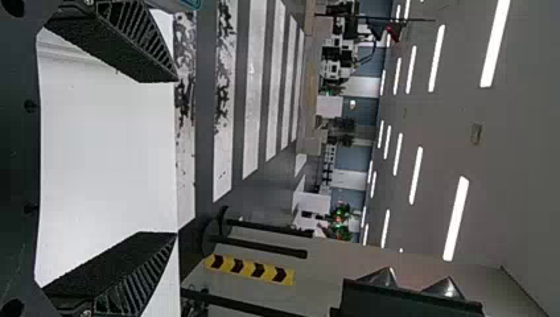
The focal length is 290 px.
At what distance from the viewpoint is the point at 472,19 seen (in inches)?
163.71

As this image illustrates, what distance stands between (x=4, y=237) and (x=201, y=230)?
95.65 inches

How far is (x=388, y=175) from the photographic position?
9.129 meters

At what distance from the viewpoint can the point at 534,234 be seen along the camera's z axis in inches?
92.36

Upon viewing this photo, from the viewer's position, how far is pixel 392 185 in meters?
8.389

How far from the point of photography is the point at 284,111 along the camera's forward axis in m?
4.988

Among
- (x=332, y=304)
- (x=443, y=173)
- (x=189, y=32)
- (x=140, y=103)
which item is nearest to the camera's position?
(x=140, y=103)

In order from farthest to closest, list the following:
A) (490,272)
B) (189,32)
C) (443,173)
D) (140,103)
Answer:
(443,173) → (490,272) → (189,32) → (140,103)

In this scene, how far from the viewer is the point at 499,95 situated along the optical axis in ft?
10.267

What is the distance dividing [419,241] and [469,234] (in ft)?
6.490

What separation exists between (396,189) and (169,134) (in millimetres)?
8088

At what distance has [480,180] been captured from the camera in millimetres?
3332

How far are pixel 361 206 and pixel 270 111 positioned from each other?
10227mm

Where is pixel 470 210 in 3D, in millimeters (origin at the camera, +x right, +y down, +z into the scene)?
(2319, 652, 3456)

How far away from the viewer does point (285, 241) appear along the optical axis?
305.3 cm

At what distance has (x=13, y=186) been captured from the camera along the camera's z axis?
11.6 centimetres

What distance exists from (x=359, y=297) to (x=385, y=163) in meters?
9.230

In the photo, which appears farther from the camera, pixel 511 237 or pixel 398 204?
pixel 398 204

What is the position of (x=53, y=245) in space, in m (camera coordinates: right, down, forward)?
(-0.279, 0.108, 0.349)

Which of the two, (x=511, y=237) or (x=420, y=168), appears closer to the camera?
(x=511, y=237)

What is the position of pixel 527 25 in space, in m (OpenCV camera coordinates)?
(2.434, -1.296, 2.797)

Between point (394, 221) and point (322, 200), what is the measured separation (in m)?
2.012

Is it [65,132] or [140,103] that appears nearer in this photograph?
[65,132]
